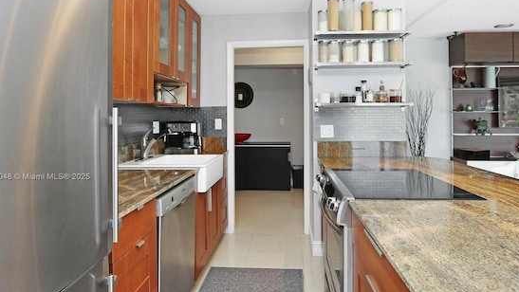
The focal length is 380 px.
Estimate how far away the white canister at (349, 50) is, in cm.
309.0
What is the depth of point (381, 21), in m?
3.033
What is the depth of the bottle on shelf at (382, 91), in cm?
315.7
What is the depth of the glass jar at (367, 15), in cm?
305.3
